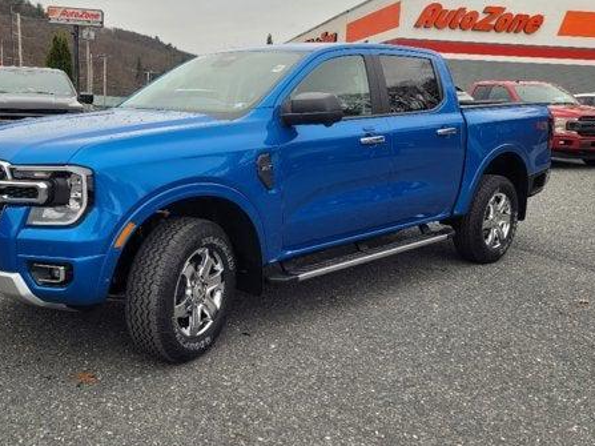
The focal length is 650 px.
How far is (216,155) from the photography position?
138 inches

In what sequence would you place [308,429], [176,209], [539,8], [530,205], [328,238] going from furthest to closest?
[539,8]
[530,205]
[328,238]
[176,209]
[308,429]

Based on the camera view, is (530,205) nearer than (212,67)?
No

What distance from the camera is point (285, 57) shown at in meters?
4.35

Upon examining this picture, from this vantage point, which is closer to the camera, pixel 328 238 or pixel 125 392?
pixel 125 392

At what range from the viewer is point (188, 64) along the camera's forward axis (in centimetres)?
506

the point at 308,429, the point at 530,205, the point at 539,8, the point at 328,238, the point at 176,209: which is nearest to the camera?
the point at 308,429

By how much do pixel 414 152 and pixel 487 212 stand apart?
1.30 m

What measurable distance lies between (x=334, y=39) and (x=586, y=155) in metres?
19.8

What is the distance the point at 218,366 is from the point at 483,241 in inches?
121

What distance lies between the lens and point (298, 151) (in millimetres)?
3938

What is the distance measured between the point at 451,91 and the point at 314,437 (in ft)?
11.4

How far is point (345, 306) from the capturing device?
4.58m

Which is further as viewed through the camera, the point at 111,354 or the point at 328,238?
the point at 328,238

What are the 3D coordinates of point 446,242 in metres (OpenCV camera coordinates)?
(1.48, 0.20, 6.64)

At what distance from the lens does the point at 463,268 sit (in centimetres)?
576

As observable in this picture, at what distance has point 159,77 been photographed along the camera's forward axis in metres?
5.12

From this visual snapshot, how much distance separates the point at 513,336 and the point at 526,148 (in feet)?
8.01

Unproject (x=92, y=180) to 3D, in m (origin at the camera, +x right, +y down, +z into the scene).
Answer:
(-0.97, -0.20, 3.03)

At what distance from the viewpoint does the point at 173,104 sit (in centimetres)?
438

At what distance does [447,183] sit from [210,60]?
2.08m

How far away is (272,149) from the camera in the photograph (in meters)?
3.79

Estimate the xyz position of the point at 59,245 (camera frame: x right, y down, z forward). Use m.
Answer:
(-1.12, 0.11, 2.99)
